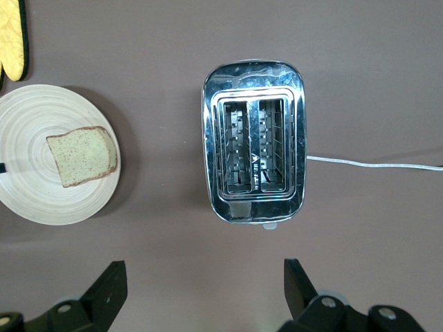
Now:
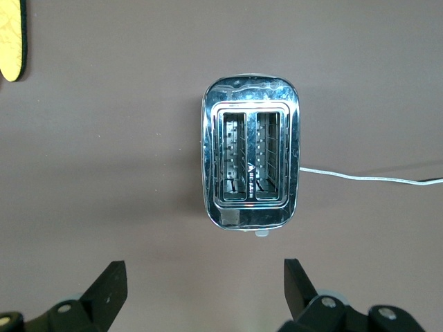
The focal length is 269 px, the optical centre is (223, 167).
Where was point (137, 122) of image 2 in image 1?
[140, 116]
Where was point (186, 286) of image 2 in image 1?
[197, 279]
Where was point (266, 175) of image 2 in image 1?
[274, 165]
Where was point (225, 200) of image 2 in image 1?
[229, 193]
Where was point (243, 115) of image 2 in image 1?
[246, 103]
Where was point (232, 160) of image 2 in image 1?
[237, 151]
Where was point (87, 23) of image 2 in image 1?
[85, 18]
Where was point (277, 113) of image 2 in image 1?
[281, 99]
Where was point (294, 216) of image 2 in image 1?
[303, 207]
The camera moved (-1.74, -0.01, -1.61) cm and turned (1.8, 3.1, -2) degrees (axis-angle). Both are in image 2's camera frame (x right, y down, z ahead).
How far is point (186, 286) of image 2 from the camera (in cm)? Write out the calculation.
Same point in image 1: (197, 279)
Lens distortion: small
Corrected for the turn = (197, 279) rotated by (-1.8, -3.1, 2) degrees = (178, 289)
Shift in x = 178 − 186 = -8 px, too small to triangulate
Depth by eye ≈ 65.4 cm
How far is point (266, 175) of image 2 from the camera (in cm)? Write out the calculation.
Same point in image 1: (274, 165)
Lens distortion: small
Corrected for the turn = (274, 165) rotated by (-1.8, -3.1, 2) degrees = (259, 175)
Shift in x = 259 − 266 = -7 px, too small to triangulate
Depth by eye ≈ 52.1 cm
